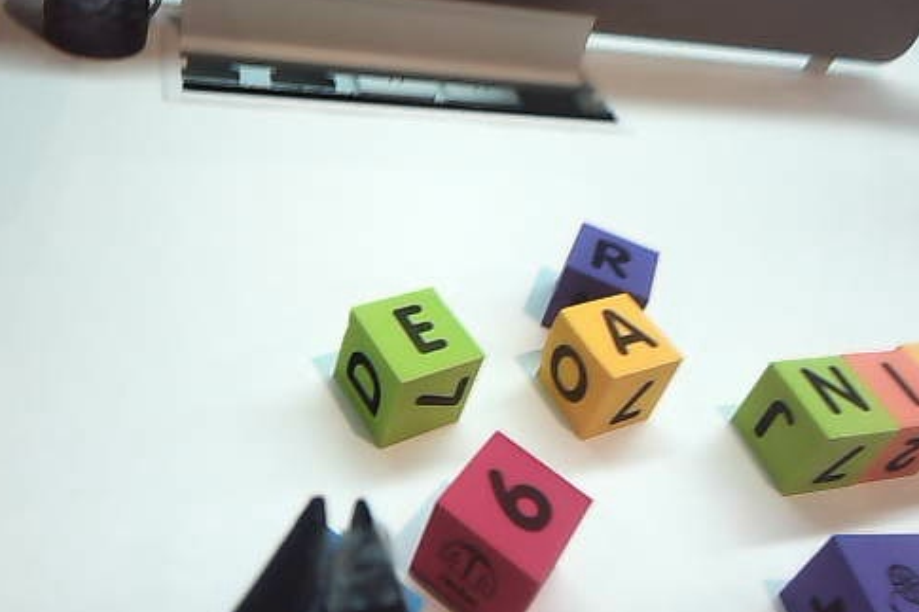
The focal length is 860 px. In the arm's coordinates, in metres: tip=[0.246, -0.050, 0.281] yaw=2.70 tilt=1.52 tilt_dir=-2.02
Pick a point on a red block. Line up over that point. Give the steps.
Red block: pixel (499, 537)
Where the gripper would land: below the picture
Error right in the picture ≈ 0.077 m
Error up in the picture ≈ 0.153 m
Picture right, in the arm's axes = (cos(yaw), sin(yaw)) = (cos(2.70), sin(2.70)) = (-0.904, 0.427)
Picture up, in the arm's axes = (-sin(yaw), cos(yaw)) = (-0.427, -0.904)
Move = error right × picture right + error up × picture up = 0.077 × (-0.904, 0.427) + 0.153 × (-0.427, -0.904) = (-0.135, -0.105) m
Goal = tip + move = (0.246, -0.050) + (-0.135, -0.105) = (0.111, -0.155) m
Distance to move = √((-0.135)² + (-0.105)²) = 0.171 m
Lined up before the move (within 0.02 m)? 0.171 ≥ 0.02, so no
